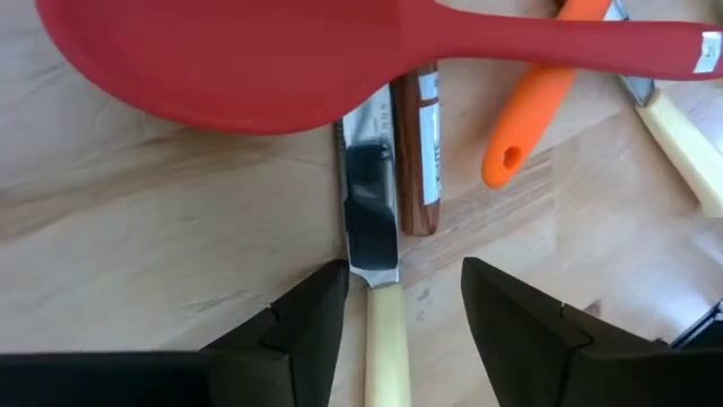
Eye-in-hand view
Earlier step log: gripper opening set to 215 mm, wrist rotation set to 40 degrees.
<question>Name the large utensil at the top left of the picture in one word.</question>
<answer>Spoon</answer>
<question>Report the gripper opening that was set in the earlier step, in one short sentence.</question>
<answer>The gripper opening was set to 215 mm.</answer>
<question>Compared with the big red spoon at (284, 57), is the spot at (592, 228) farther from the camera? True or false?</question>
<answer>True.</answer>
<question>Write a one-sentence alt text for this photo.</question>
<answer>Two black gripper fingers hover over a wooden surface scattered with a red utensil and several handled tools.</answer>
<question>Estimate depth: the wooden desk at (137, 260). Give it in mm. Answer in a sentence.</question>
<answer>The wooden desk at (137, 260) has a depth from the camera of 71mm.</answer>
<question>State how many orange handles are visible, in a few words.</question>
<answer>One orange handle</answer>
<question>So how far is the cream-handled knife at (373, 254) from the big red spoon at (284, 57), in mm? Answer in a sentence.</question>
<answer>Taking depth into account, the cream-handled knife at (373, 254) and the big red spoon at (284, 57) are 45mm apart.</answer>
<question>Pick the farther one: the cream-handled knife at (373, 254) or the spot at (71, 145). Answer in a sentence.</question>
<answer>Of the cream-handled knife at (373, 254) and the spot at (71, 145), the one sitting further away is the cream-handled knife at (373, 254).</answer>
